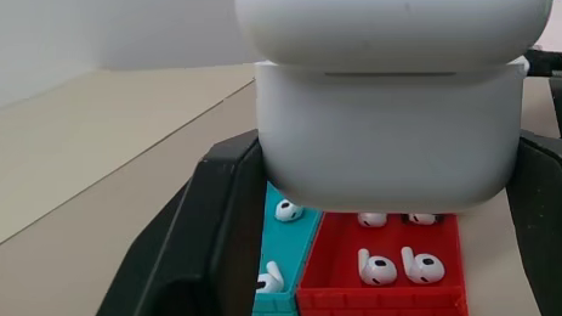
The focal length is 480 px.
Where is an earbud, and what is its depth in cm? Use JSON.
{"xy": [376, 269], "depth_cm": 23.5}
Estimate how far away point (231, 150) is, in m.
0.087
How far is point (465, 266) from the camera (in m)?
0.245
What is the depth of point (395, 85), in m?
0.083
